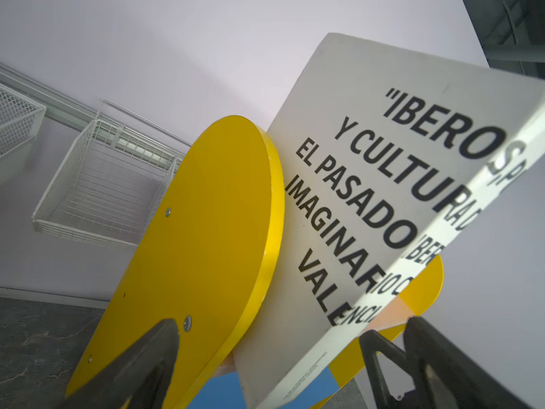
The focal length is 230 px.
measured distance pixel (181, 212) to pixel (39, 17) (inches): 13
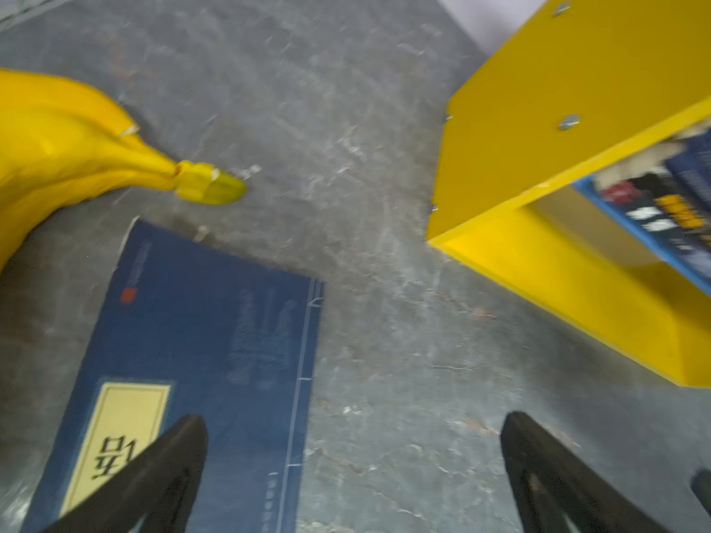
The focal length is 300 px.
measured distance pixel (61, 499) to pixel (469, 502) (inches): 11
